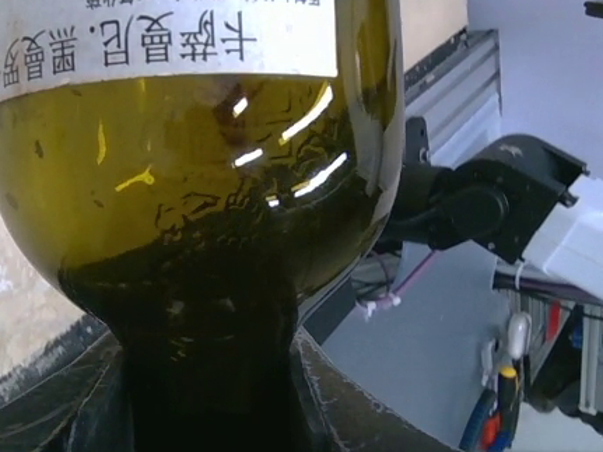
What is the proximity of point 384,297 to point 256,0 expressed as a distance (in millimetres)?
482

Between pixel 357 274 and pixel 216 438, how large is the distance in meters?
0.42

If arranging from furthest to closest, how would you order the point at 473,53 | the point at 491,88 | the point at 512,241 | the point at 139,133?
the point at 491,88, the point at 473,53, the point at 512,241, the point at 139,133

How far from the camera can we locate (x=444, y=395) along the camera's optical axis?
2.332ft

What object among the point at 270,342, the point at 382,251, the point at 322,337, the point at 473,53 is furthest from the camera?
the point at 473,53

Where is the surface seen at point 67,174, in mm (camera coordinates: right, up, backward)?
(-34, 8, -85)

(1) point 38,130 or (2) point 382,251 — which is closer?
(1) point 38,130

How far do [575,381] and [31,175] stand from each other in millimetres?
1517

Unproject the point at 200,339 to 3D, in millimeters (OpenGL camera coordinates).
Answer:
(-17, -19, -98)

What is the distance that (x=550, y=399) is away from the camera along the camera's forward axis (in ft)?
5.08

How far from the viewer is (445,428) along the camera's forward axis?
73.2 centimetres

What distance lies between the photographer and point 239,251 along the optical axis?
0.291 ft

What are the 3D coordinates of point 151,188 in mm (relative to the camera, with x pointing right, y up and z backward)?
(-21, 5, -84)

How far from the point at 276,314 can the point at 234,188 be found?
0.98 inches

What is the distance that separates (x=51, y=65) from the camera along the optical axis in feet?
0.27

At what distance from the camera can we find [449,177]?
0.44 meters

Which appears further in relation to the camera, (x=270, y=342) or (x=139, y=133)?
(x=270, y=342)

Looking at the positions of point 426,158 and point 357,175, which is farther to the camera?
point 426,158

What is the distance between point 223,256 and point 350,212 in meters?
0.02

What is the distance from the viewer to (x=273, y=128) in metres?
0.09

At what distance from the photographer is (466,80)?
0.65 meters

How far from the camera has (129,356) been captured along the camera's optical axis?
0.10 m

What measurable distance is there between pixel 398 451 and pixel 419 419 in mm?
634
